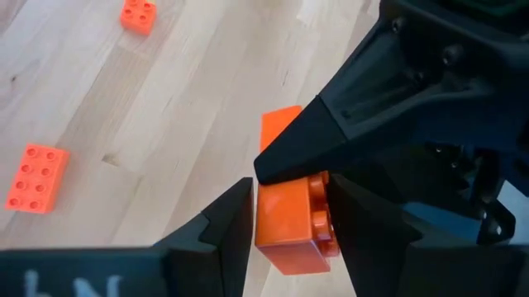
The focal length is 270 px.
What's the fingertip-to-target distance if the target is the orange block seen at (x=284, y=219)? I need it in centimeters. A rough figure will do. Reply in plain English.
Distance from the claw tips to the orange block seen at (x=284, y=219) is estimated at 2 centimeters.
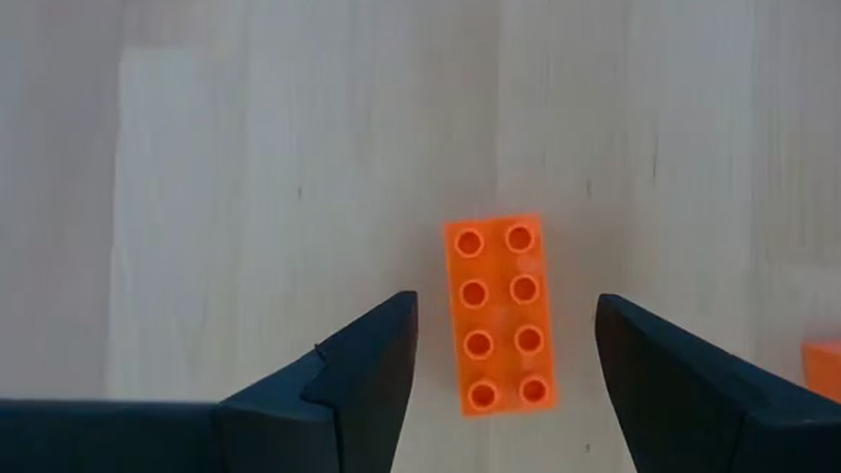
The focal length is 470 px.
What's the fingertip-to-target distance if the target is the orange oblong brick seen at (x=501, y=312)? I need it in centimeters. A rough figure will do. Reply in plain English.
Distance from the claw tips to the orange oblong brick seen at (x=501, y=312) is estimated at 4 centimeters.
